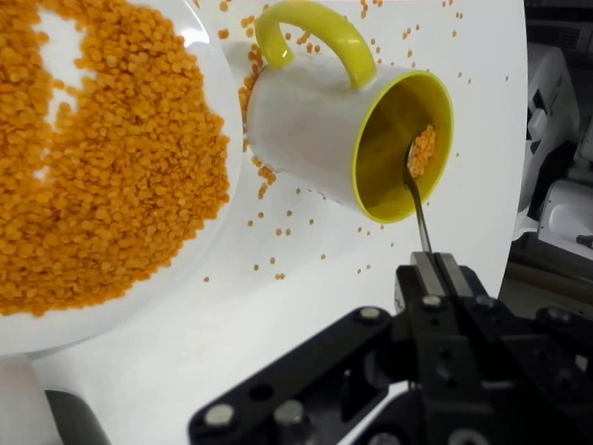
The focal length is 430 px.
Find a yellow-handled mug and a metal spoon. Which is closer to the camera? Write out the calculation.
Yellow-handled mug: at (338, 116), depth ≈ 20.7 cm
Metal spoon: at (406, 172), depth ≈ 25.6 cm
Compare the depths: 20.7 < 25.6
Closer to the camera: yellow-handled mug
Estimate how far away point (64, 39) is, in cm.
18.3
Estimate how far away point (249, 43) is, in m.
0.248
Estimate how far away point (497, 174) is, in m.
0.540
